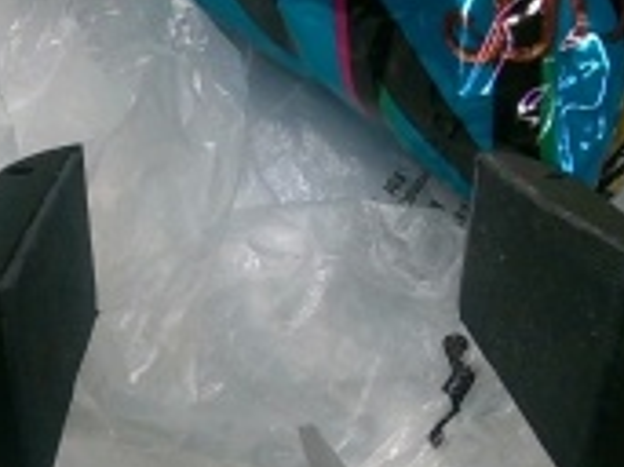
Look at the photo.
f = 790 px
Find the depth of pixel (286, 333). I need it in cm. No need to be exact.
15
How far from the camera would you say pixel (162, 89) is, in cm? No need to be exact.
17
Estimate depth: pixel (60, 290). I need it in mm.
92
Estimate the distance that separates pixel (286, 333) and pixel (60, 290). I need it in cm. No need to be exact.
6
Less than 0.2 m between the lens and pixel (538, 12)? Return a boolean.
true
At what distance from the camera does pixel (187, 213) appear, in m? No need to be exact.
0.16
